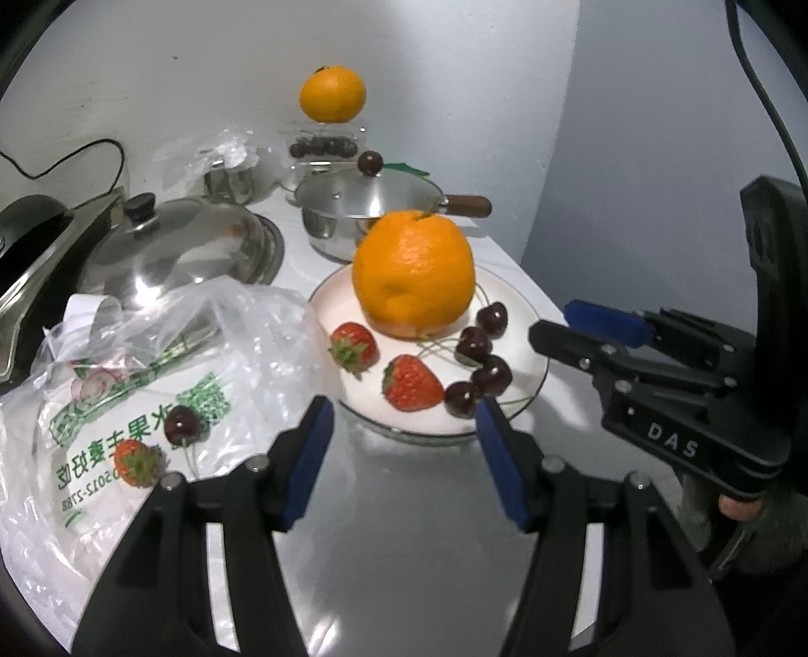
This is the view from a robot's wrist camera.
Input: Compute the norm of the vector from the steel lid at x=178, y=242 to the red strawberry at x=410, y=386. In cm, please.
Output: That's roughly 26.0 centimeters.
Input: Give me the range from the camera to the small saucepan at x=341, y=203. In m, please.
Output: 0.278 meters from the camera.
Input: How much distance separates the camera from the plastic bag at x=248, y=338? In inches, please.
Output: I'd say 6.8 inches.
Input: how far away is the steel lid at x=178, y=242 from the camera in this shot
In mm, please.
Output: Its depth is about 237 millimeters.
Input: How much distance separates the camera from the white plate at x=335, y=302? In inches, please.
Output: Approximately 9.8 inches.
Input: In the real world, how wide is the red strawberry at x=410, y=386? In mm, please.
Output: Best guess: 38 millimeters.
